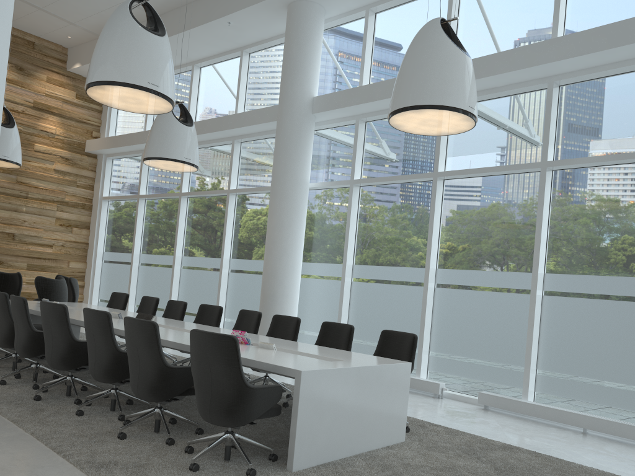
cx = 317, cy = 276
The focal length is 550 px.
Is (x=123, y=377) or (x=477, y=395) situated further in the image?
(x=477, y=395)

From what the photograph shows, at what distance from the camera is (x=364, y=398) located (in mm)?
4548

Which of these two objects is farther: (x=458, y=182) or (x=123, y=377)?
(x=458, y=182)

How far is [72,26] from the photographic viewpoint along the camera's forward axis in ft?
40.4

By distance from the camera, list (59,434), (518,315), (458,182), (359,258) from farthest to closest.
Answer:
1. (359,258)
2. (458,182)
3. (518,315)
4. (59,434)

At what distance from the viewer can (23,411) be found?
193 inches

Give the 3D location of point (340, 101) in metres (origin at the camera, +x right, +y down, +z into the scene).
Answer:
(0.37, -2.84, 8.92)

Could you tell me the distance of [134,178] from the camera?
13610 millimetres

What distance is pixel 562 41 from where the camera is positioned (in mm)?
6502

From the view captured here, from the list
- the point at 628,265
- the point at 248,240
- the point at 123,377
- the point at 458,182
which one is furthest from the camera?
the point at 248,240

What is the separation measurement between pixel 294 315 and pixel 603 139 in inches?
204

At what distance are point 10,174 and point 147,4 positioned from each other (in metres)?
8.90

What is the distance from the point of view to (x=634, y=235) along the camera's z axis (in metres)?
6.28

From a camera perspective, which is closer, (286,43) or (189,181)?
(286,43)

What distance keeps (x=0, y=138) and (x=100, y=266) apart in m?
4.95

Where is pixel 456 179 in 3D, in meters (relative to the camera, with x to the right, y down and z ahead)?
(2.02, -1.40, 7.97)

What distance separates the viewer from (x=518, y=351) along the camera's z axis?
23.4 ft

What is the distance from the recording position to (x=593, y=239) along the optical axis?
21.6 feet

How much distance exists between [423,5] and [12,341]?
757 cm

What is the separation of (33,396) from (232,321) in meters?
5.70

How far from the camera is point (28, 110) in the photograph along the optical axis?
42.6 ft

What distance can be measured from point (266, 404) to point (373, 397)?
1.12 metres

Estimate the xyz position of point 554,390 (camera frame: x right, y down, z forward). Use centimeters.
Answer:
(291, 141, 677)
